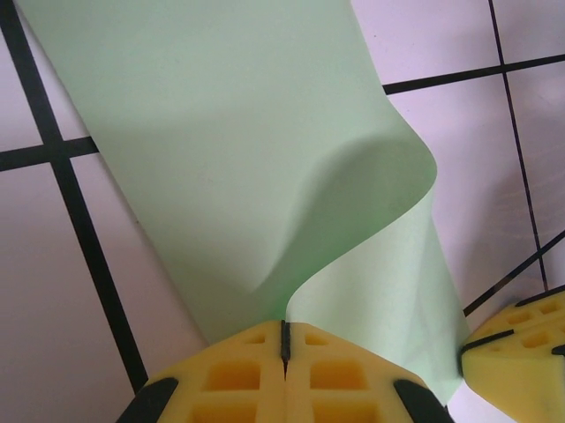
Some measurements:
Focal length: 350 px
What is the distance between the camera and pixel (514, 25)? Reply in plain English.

It's 18.3 cm away.

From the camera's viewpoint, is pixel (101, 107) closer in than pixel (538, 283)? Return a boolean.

true

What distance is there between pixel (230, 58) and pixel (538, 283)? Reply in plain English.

19.4 cm or so.

